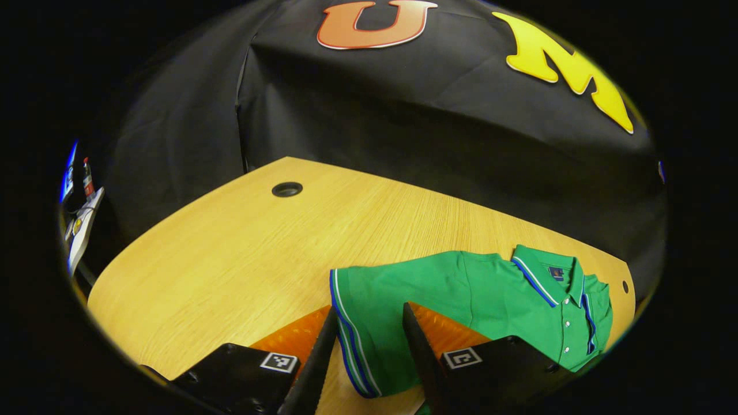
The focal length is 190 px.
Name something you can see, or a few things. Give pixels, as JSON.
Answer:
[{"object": "sleeve", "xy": [358, 328]}]

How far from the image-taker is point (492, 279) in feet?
0.581

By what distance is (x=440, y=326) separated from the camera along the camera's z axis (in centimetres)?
8.9

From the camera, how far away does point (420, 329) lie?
9.2 centimetres

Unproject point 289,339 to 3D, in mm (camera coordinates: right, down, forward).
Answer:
(-45, 85, 74)

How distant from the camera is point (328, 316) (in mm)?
113

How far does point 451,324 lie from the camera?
0.088 metres

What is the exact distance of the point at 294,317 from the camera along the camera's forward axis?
13.4 centimetres

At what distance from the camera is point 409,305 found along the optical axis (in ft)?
0.425

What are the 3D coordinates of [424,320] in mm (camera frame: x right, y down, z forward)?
(39, 88, 103)

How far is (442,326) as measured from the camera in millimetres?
89
